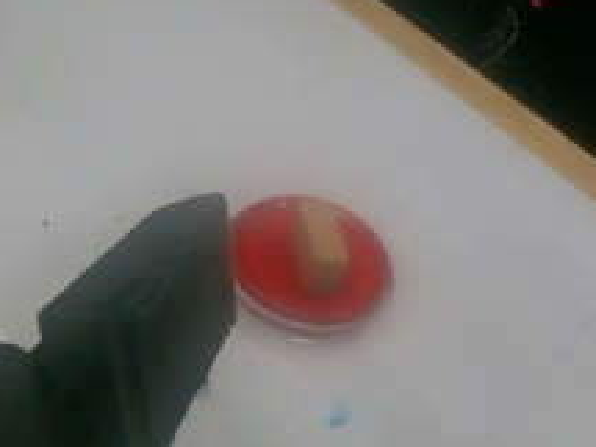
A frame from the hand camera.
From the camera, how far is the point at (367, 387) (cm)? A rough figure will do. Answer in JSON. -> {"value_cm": 25}
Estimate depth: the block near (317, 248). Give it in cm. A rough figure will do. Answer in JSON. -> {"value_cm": 25}
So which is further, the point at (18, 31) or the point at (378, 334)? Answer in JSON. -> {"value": "point at (18, 31)"}
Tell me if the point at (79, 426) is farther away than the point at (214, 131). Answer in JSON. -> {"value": false}
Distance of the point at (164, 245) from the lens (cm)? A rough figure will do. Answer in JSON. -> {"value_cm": 8}
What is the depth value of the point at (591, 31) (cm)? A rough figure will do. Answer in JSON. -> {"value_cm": 165}
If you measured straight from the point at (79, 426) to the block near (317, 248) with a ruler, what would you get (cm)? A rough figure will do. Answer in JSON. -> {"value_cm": 18}
